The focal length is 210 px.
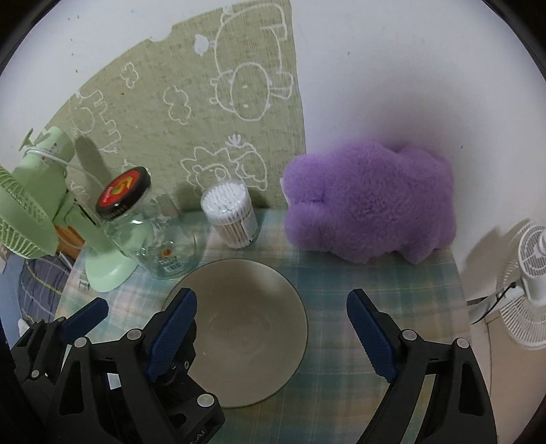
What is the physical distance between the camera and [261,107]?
20.5 centimetres

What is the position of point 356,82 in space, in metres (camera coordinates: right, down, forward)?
(0.089, -0.158, 0.164)

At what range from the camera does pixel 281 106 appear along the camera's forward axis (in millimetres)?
202

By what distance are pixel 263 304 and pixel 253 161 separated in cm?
18.1

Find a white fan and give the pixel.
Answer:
(525,283)

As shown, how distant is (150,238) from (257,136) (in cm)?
17.1

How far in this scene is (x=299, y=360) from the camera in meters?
0.124

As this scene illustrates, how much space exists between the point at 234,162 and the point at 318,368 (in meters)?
0.266

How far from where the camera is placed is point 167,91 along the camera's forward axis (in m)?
0.188

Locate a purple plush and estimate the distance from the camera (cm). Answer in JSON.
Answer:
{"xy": [371, 205], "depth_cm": 18.8}

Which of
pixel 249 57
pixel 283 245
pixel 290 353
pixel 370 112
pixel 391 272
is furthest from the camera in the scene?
pixel 283 245

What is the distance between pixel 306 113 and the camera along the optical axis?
0.670ft

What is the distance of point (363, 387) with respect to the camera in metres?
0.150

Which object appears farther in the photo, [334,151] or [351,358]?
[334,151]

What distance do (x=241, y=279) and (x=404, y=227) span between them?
0.563 feet

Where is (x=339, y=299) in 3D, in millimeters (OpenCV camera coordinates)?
(75, 71, 214)

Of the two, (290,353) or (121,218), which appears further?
(121,218)

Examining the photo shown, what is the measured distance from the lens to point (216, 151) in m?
0.257

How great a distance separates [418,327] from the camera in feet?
0.565
